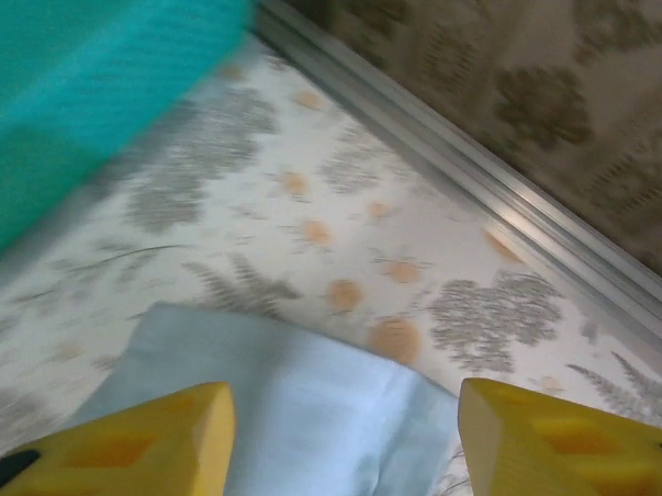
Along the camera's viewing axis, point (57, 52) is 7.6 inches out.
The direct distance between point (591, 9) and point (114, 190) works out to 11.0 inches.
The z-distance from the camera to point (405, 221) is 10.5 inches.
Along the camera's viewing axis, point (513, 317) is 9.8 inches out.
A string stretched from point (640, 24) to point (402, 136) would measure 5.6 inches.
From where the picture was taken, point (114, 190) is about 10.8 inches away.
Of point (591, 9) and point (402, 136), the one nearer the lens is point (591, 9).
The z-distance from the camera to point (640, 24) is 7.1 inches.
